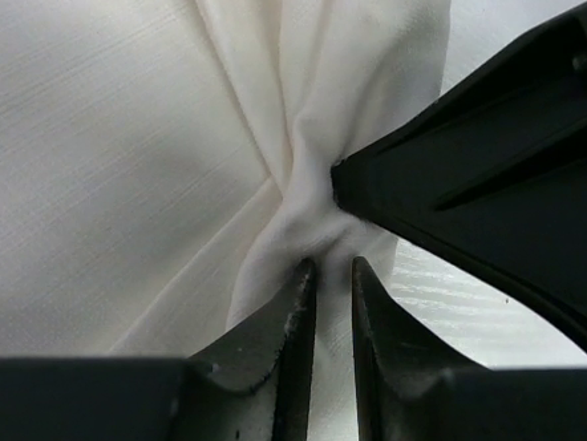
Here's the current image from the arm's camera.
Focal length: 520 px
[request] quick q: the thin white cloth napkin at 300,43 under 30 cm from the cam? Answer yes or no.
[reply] yes
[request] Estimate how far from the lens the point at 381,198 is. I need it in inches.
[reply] 5.4 in
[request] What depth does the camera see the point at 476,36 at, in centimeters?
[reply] 19.8 cm
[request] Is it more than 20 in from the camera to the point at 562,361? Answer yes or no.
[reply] no
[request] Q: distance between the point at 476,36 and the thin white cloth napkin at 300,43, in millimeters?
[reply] 88 mm
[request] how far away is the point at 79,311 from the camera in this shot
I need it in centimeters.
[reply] 12.5 cm
